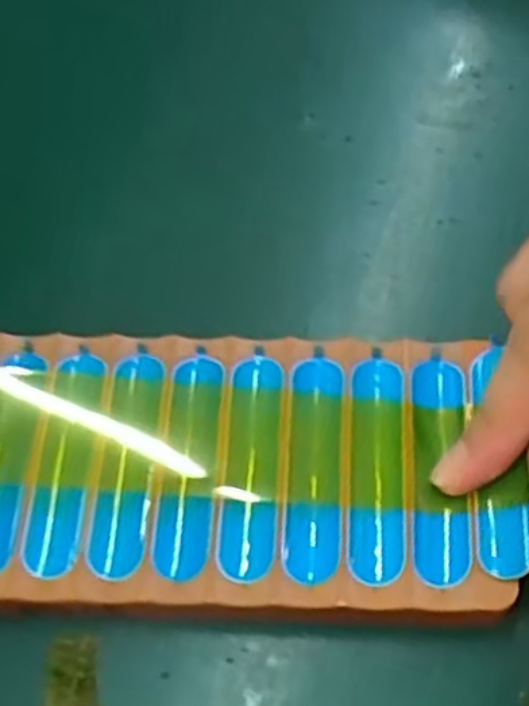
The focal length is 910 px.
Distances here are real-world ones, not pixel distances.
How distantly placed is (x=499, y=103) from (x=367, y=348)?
116 mm

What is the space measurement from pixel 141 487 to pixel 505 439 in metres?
0.09

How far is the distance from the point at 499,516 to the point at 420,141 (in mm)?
139

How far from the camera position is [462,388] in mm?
237

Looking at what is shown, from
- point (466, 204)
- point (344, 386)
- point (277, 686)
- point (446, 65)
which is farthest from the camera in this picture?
point (446, 65)

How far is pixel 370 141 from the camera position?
0.31 meters

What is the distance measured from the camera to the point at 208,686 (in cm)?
21.3

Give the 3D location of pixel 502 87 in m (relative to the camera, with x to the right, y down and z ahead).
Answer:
(0.080, -0.088, 0.314)

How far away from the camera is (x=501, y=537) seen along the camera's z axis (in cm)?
21.1

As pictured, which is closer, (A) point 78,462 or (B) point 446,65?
(A) point 78,462

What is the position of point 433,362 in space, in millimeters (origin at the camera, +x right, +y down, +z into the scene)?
(45, 3, 241)

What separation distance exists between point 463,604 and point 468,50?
200mm

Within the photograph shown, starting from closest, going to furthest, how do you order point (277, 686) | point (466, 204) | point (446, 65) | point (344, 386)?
point (277, 686) → point (344, 386) → point (466, 204) → point (446, 65)

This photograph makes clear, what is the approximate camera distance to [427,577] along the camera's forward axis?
21.0cm

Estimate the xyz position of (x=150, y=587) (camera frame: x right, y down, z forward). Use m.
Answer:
(-0.027, 0.056, 0.213)

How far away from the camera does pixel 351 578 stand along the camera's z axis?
21.1cm

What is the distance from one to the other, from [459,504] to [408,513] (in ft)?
0.04

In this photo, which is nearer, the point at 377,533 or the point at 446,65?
the point at 377,533

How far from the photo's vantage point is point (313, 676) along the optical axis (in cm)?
21.2

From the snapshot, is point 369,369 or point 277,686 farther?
point 369,369

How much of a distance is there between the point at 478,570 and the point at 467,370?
55 mm

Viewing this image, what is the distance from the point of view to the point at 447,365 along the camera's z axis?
0.24 metres

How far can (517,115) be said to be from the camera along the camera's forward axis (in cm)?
30.9
